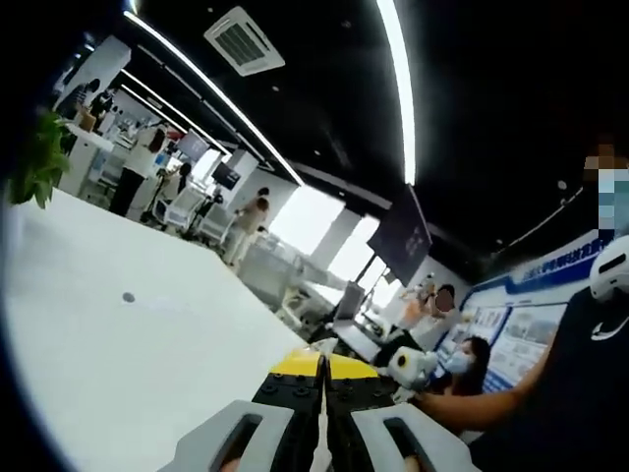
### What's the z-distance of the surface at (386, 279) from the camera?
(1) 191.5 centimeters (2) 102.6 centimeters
1

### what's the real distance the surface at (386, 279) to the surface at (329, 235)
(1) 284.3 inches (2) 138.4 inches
2

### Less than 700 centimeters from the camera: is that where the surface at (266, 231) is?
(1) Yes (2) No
1

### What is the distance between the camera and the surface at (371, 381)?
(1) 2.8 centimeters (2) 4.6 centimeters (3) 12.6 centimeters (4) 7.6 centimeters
4

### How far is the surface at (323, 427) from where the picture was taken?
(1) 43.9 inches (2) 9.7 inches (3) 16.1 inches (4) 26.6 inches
3

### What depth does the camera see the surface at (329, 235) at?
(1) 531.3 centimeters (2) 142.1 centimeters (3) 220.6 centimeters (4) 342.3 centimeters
1

